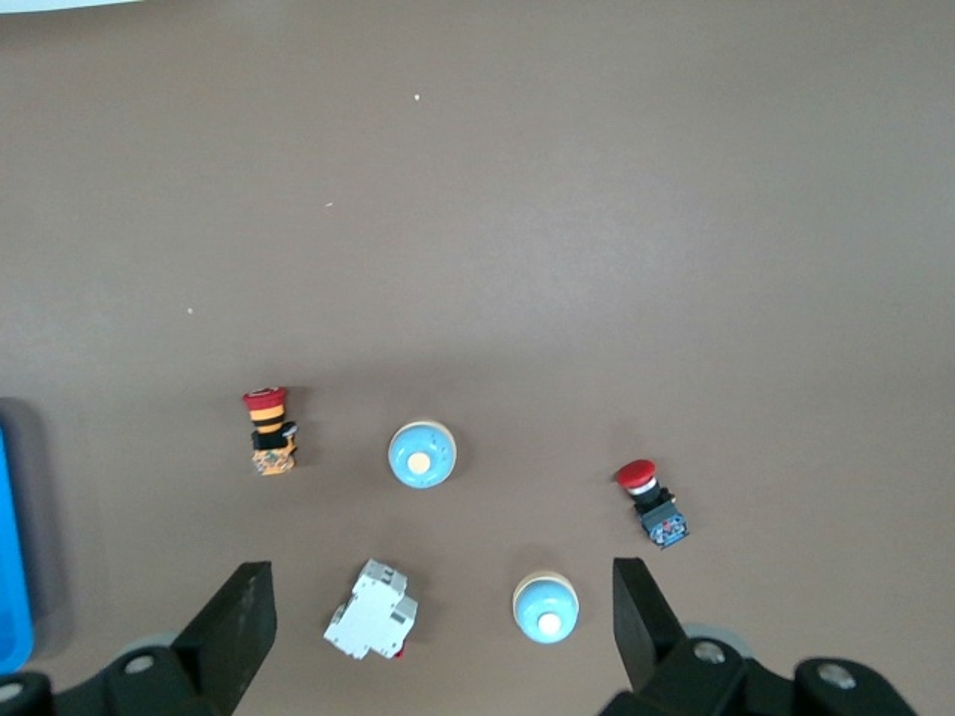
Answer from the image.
Q: Let me know whether the white block-shaped breaker exceeds 0.2m in width.
A: No
Q: How far is the white block-shaped breaker from where the picture was taken?
A: 0.54m
